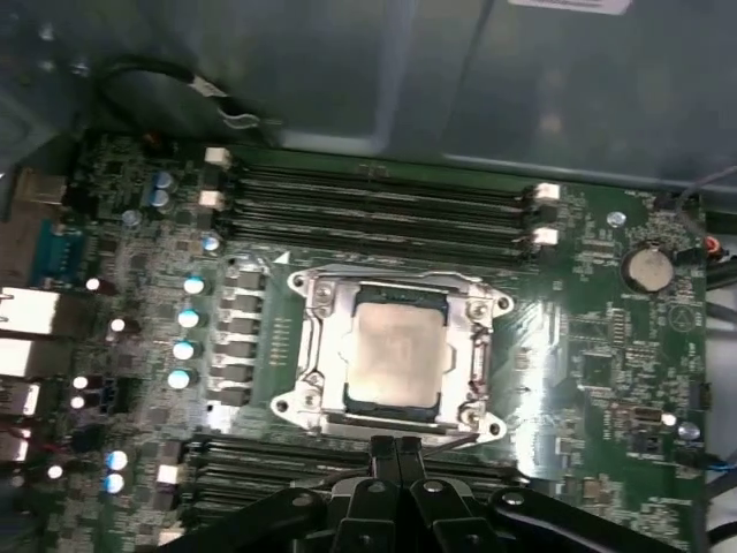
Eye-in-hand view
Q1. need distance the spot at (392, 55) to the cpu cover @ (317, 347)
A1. It comes to 11.9 centimeters.

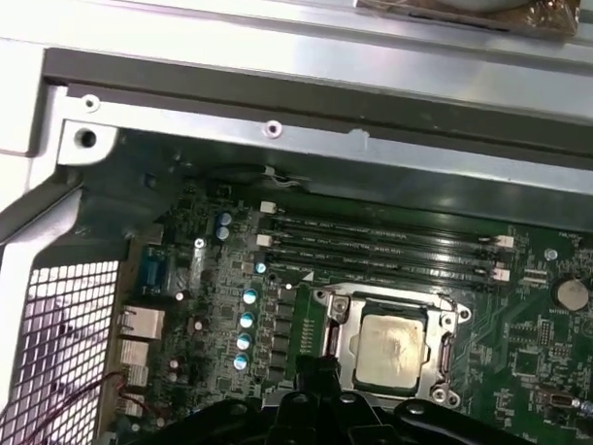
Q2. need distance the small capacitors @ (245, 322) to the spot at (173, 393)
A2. It comes to 6.6 centimeters.

